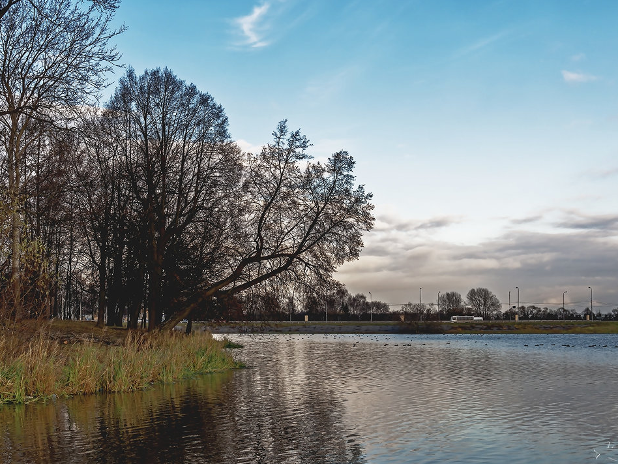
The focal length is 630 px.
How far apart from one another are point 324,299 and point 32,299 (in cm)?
1811

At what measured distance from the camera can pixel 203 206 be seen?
37306mm

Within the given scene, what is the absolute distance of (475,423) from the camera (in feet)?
51.2

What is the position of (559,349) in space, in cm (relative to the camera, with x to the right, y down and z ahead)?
(1991, 936, 5081)

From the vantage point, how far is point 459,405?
18749mm

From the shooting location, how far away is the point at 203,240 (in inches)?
1506

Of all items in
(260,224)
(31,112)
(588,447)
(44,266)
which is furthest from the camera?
(260,224)

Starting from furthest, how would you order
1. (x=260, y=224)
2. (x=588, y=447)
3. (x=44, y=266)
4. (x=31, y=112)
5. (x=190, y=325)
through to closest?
(x=190, y=325) → (x=260, y=224) → (x=31, y=112) → (x=44, y=266) → (x=588, y=447)

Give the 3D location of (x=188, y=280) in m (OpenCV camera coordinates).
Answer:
(-7.28, 2.96, 37.63)

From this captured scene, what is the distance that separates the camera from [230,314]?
1613 inches

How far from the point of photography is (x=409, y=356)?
42.2 metres

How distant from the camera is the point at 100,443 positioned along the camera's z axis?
12.8 meters

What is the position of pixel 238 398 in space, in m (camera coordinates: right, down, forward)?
(-2.29, 5.41, 20.30)

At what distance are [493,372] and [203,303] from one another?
17.3 m

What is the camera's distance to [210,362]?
99.5ft

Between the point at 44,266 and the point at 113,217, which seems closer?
the point at 44,266

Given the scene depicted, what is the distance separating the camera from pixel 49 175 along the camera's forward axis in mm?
28399

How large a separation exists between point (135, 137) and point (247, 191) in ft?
25.1

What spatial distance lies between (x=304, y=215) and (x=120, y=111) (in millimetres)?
12609

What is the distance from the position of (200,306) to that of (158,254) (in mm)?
4786

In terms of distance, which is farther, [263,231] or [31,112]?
[263,231]

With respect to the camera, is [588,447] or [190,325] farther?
[190,325]

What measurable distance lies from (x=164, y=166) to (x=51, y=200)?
7645 millimetres
